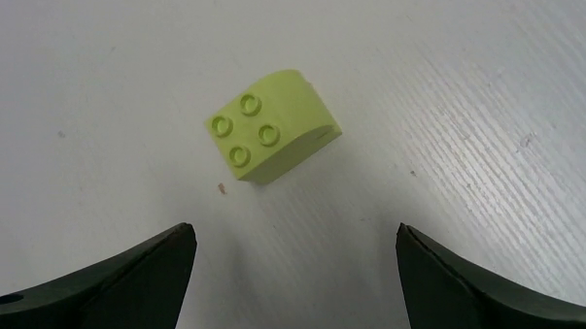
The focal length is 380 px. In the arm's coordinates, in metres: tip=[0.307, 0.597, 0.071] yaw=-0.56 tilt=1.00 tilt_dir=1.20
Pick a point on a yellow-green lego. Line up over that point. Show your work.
Yellow-green lego: pixel (277, 122)
Where the gripper would land: (324, 232)
Offset right in the picture ~ -0.010 m
Offset up in the picture ~ 0.047 m
Picture right, in the arm's axes = (cos(yaw), sin(yaw)) = (cos(-0.56), sin(-0.56)) = (0.847, -0.531)
Picture up, in the arm's axes = (-sin(yaw), cos(yaw)) = (0.531, 0.847)
Move = offset right * picture right + offset up * picture up = -0.010 * (0.847, -0.531) + 0.047 * (0.531, 0.847) = (0.016, 0.045) m
Target = tip + move = (0.307, 0.597) + (0.016, 0.045) = (0.323, 0.642) m
Length of the move = sqrt(0.016**2 + 0.045**2) = 0.048 m
Lined up before the move (within 0.02 m)? 0.048 >= 0.02, so no
